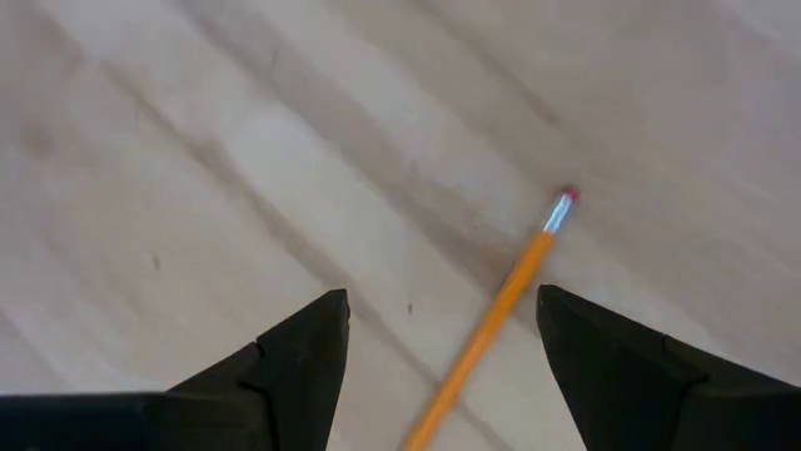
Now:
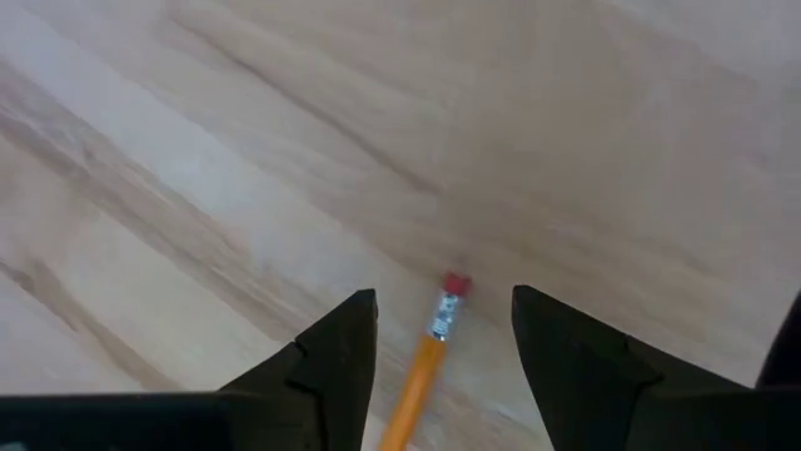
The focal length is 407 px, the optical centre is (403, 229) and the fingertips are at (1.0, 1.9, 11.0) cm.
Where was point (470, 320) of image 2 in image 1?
[575, 228]
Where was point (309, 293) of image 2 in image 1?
[446, 189]
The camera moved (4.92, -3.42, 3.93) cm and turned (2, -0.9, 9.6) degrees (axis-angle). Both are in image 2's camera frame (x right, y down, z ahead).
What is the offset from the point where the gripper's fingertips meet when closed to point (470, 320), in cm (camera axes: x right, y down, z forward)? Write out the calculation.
Same point in image 1: (575, 228)
Lens distortion: small
Corrected for the turn = (575, 228) rotated by (-2, 0.9, -9.6) degrees = (581, 213)
Disparity in x = 581 - 470 = 111 px
Pixels from centre = 581 - 403 = 178 px
Depth = (focal length * move right - pixels from centre * move ahead) / disparity = (407 * 4.92 - 178 * 3.93) / 111 = (2002.44 - 699.54) / 111 = 1302.9 / 111 = 11.7 cm
Right of the camera = (x - centre x) * depth / focal length = (470 - 403) * 11.7 / 407 = 1.9 cm
Down from the camera = (y - centre y) * depth / focal length = (320 - 229) * 11.7 / 407 = 2.6 cm
Offset = (right, down, depth) - fingertips = (1.9, 2.6, 11.7) - (1.0, 1.9, 11.0) = (0.9, 0.7, 0.7) cm
Between the fingers? yes
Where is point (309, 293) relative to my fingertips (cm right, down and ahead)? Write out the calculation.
Same point in image 1: (446, 189)
Lens distortion: small
Corrected for the turn = (446, 189) rotated by (-2, 0.9, -9.6) degrees = (446, 196)
Disparity in x = 446 - 309 = 137 px
Pixels from centre = 446 - 403 = 43 px
Depth = (focal length * move right - pixels from centre * move ahead) / disparity = (407 * 4.92 - 43 * 3.93) / 137 = (2002.44 - 168.99) / 137 = 1833.45 / 137 = 13.4 cm
Right of the camera = (x - centre x) * depth / focal length = (309 - 403) * 13.4 / 407 = -3.1 cm
Down from the camera = (y - centre y) * depth / focal length = (293 - 229) * 13.4 / 407 = 2.1 cm
Offset = (right, down, depth) - fingertips = (-3.1, 2.1, 13.4) - (1.0, 1.9, 11.0) = (-4.1, 0.2, 2.4) cm
Between the fingers? no
